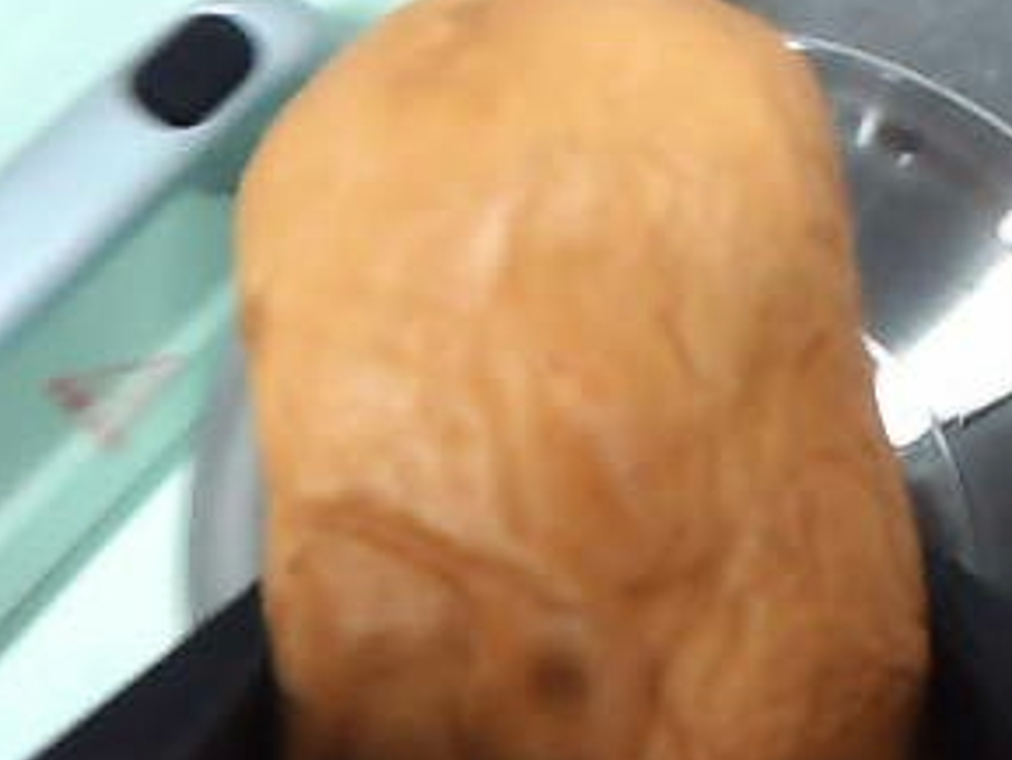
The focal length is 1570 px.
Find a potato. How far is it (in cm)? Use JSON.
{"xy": [583, 551], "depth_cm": 9.5}
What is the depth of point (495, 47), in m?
0.108
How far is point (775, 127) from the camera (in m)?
0.107
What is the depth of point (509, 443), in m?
0.096
